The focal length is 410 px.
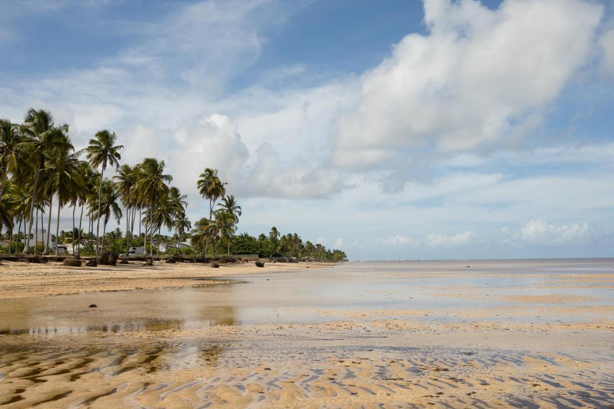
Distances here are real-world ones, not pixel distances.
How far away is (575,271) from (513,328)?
2296 inches

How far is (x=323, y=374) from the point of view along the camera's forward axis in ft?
20.2

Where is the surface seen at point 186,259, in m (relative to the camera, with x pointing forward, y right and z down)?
(73.25, -21.27, 9.77)

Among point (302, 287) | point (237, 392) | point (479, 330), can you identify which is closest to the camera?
point (237, 392)

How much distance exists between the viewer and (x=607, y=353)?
7.82 m

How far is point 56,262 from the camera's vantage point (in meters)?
40.2

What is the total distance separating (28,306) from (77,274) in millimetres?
17994

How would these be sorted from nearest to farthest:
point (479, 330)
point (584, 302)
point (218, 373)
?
1. point (218, 373)
2. point (479, 330)
3. point (584, 302)

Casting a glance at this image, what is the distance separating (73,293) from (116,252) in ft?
97.7

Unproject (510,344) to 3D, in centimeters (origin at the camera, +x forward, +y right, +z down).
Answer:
(871, 429, 295)

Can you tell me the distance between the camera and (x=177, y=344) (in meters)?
8.60

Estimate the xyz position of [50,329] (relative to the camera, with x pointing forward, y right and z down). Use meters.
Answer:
(10.18, -6.31, 3.07)

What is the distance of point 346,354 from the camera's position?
25.3 feet

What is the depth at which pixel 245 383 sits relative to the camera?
560 centimetres

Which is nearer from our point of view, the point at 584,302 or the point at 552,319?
the point at 552,319

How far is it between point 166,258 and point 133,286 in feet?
162

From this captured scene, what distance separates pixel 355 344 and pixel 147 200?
59366 mm

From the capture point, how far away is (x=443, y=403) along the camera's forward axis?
486cm

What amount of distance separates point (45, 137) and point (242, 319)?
40.4 meters

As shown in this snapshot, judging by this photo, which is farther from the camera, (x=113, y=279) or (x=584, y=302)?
(x=113, y=279)

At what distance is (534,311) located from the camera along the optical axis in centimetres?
1457

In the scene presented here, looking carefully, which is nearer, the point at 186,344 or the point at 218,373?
the point at 218,373

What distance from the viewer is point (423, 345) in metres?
8.64
